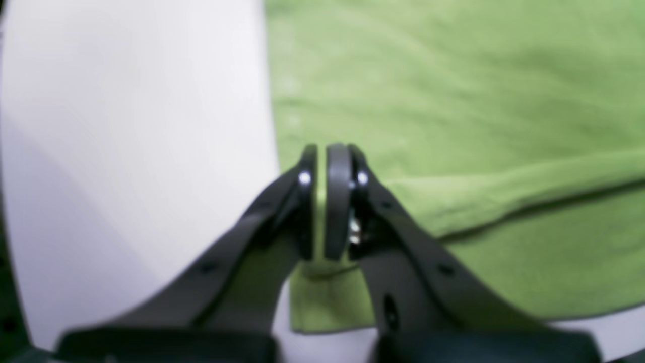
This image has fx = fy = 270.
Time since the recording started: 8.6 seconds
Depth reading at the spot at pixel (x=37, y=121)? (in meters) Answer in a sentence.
The spot at pixel (x=37, y=121) sits 0.208 meters from the camera.
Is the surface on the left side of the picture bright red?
No, the surface on the left is white.
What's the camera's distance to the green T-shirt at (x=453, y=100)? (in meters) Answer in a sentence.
The distance from the camera to the green T-shirt at (x=453, y=100) comes out to 0.171 meters.
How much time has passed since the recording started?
8.6 seconds
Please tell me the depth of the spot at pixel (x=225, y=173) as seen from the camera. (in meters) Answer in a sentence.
In camera coordinates, the spot at pixel (x=225, y=173) has a depth of 0.192 meters.
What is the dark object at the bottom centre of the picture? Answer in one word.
Gripper
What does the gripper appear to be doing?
It seems to be folding or straightening a piece of cloth.
